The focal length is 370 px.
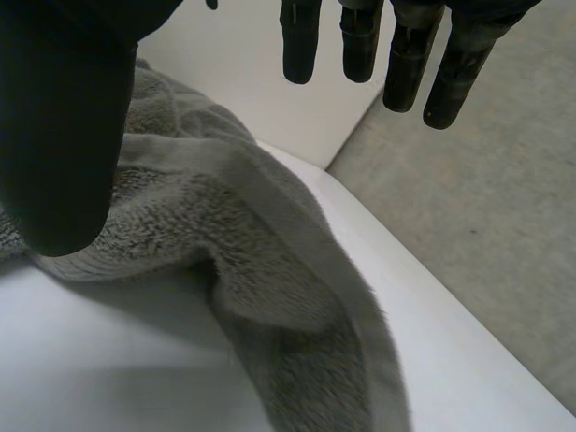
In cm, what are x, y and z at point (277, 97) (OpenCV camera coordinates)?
(-2.1, -22.7, 70.2)

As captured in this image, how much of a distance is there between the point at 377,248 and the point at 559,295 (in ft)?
0.833

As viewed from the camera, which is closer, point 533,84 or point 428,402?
point 428,402

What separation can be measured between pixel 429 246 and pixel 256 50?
460mm

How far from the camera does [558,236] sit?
0.522 meters

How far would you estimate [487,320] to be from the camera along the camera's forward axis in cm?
56.3

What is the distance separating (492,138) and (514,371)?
365 millimetres

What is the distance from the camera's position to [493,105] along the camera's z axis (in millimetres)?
629

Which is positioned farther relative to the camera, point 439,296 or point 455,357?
point 439,296

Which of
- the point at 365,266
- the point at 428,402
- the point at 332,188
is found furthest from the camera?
the point at 332,188

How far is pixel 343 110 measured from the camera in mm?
794

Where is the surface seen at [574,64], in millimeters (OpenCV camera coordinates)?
(435, -231, 553)

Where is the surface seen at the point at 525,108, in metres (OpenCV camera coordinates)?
(0.385, -0.173, 0.589)

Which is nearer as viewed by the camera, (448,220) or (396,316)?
(396,316)

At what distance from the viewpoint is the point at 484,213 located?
603 millimetres

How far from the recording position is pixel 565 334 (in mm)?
493

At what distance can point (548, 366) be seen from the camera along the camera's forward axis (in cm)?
49.9

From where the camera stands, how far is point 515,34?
2.057ft

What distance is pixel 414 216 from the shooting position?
69.5 centimetres

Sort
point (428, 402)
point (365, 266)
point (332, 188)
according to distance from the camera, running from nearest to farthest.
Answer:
point (428, 402) → point (365, 266) → point (332, 188)

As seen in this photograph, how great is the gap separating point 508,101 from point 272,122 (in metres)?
0.418

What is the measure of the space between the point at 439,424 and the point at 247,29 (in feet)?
1.955

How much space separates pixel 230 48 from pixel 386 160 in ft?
1.248
